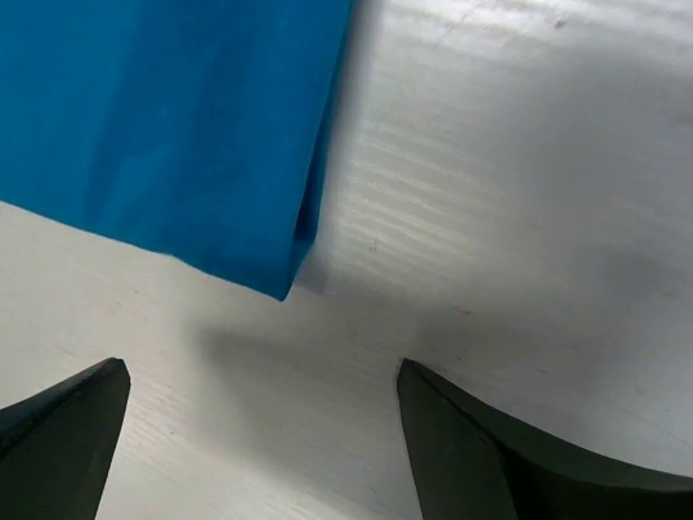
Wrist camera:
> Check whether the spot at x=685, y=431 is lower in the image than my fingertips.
Yes
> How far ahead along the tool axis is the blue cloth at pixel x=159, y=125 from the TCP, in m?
0.044 meters
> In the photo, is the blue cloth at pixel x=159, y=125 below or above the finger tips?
Above
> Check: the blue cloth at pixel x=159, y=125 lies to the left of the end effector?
Yes
